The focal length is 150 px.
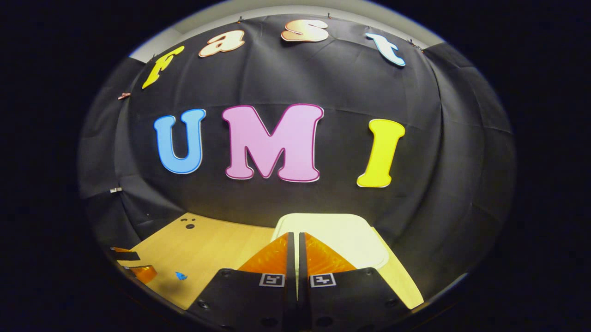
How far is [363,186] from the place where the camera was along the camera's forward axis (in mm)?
535

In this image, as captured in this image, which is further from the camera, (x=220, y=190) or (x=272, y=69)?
(x=220, y=190)

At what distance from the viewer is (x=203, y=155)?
508 millimetres

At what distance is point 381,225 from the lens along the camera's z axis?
61.4 centimetres

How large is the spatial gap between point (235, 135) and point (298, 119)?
0.741ft

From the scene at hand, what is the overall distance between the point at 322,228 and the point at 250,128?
0.41m

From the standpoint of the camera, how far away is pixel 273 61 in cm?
38.7

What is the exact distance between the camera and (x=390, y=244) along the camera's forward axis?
650mm

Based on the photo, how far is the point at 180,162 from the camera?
0.51 m

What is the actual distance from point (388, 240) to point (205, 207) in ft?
3.44

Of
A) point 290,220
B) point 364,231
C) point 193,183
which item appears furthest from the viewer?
point 193,183

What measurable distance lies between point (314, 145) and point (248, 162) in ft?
0.79

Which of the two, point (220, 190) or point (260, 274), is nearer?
point (260, 274)

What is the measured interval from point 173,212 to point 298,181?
0.83 metres

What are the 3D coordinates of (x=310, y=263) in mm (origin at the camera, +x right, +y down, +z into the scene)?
(11, 77, 88)

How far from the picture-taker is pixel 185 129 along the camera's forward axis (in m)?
0.46

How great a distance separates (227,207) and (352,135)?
635 mm

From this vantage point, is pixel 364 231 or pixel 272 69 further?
pixel 272 69

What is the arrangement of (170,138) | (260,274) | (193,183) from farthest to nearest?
(193,183)
(170,138)
(260,274)

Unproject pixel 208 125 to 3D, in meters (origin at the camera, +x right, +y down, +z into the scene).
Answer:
(-0.326, -0.196, 0.463)

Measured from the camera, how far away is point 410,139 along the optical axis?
1.476 ft

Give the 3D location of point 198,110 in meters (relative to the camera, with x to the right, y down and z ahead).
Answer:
(-0.371, -0.262, 0.435)

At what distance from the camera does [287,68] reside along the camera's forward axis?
39.8cm
